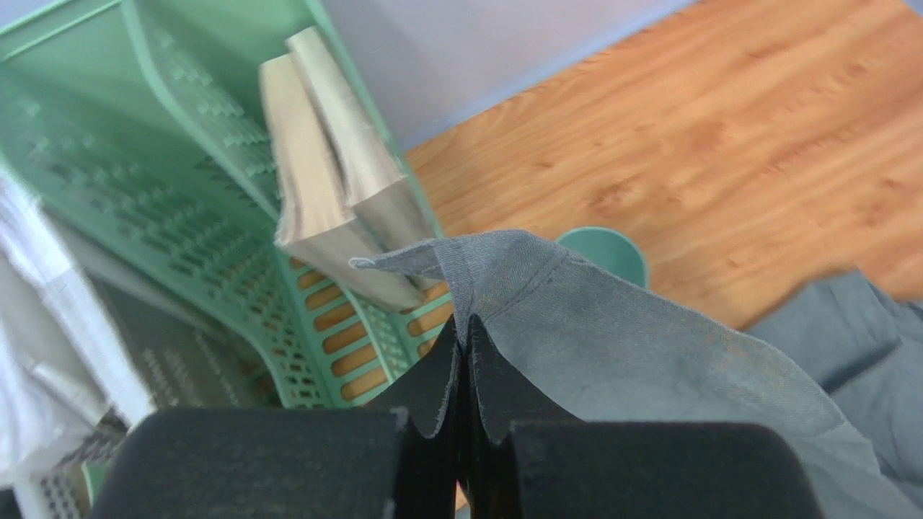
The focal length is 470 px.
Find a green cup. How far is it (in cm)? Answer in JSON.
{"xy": [601, 244], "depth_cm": 39.3}
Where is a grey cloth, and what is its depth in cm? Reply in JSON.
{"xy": [847, 332], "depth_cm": 37.8}
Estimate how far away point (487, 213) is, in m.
0.47
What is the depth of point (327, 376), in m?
0.43
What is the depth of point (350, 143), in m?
0.27
